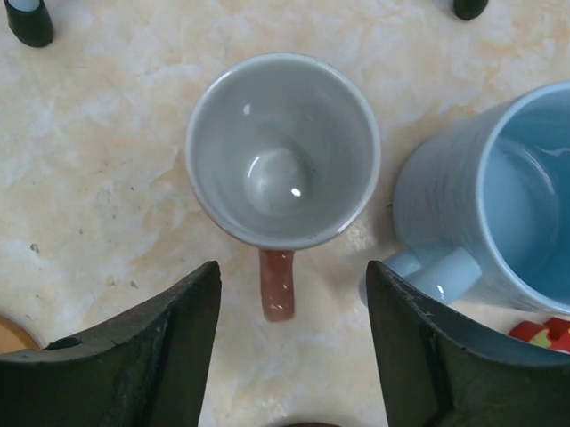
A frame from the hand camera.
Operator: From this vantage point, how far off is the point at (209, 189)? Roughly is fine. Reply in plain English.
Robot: The estimated depth of the point at (209, 189) from the camera is 5 inches.
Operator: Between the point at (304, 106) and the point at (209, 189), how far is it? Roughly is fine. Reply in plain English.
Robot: distance from the point at (209, 189) to the point at (304, 106) is roughly 2 inches
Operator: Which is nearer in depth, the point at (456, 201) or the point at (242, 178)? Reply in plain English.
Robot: From the camera's viewpoint, the closer of the point at (456, 201) and the point at (242, 178) is the point at (456, 201).
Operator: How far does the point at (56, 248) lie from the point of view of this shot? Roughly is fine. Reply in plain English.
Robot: In camera coordinates, the point at (56, 248) has a depth of 8 inches.
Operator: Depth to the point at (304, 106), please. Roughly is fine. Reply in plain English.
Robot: Relative to the camera, the point at (304, 106) sits at a depth of 6 inches.
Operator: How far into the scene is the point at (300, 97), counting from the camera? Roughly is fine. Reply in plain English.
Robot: Along the camera's viewing axis, the point at (300, 97) is 6 inches out.
